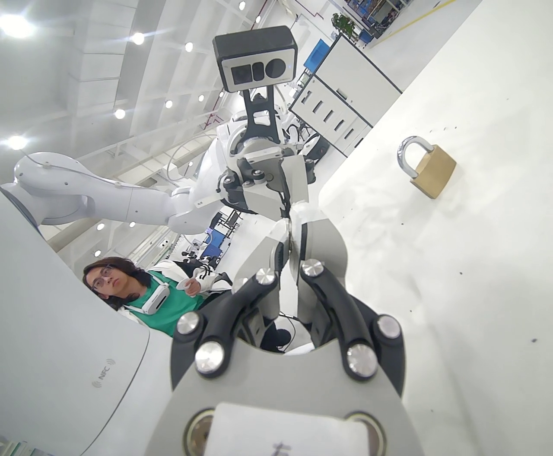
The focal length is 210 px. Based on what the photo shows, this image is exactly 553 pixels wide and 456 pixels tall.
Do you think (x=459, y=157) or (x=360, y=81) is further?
(x=360, y=81)

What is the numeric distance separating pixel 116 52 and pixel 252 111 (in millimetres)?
4442

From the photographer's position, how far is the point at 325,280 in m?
0.081

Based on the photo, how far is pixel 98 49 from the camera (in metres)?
2.643

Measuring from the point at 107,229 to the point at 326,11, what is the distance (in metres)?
7.542

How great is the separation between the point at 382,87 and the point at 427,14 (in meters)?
2.612

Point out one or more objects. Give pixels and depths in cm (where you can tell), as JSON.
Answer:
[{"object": "brass padlock", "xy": [427, 166], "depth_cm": 20.2}, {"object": "key", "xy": [291, 244]}]

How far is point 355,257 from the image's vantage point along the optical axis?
0.271 metres

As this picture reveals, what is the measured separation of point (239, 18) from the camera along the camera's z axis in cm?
481.7

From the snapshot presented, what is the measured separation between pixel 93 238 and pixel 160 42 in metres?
4.291

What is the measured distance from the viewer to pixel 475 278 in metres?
0.133

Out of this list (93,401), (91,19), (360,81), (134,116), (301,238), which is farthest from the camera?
(134,116)

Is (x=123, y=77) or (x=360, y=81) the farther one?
(x=123, y=77)

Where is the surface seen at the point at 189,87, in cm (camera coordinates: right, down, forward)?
(-221.2, -327.5, 496.8)

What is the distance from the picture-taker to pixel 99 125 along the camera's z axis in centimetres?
346.5

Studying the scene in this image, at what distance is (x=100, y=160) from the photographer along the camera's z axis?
3.957 metres

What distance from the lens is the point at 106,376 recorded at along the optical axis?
26.1 centimetres

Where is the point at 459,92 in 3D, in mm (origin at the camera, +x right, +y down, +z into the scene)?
(244, -170, 257)
